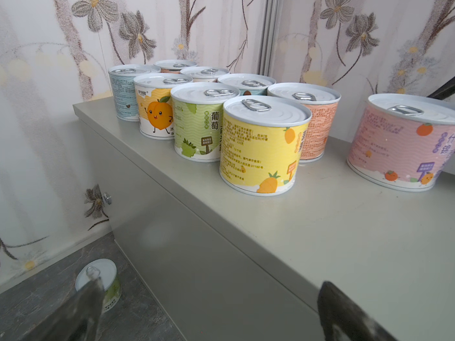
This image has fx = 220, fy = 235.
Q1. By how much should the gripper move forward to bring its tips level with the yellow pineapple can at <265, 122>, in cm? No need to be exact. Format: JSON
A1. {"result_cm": 9}

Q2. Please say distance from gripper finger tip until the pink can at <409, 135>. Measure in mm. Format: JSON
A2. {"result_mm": 194}

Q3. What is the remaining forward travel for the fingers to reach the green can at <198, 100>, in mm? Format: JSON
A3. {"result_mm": 151}

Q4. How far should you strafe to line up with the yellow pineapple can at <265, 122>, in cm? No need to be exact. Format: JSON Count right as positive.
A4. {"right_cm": 4}

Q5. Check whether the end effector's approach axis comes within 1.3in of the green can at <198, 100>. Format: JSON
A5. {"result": false}

